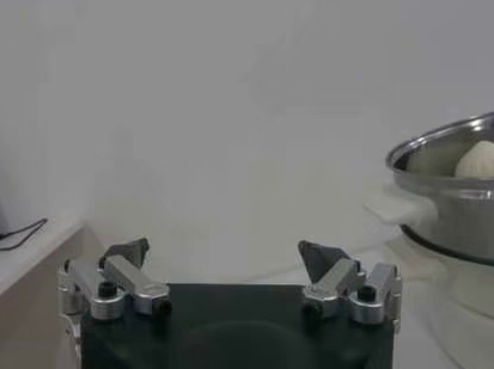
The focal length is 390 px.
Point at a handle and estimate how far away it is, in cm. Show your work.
Pixel: (396, 205)
Opposite edges: (369, 196), (432, 221)
Size in the image = √((432 - 369)² + (221 - 196)²) = 68 px
Physical size ≈ 6.7 cm
Distance from the camera = focal length × physical size / size in the image = 390 × 6.7 / 68 = 38.4 cm
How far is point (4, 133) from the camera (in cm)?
76.8
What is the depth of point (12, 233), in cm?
77.8
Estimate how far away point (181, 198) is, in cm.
74.3
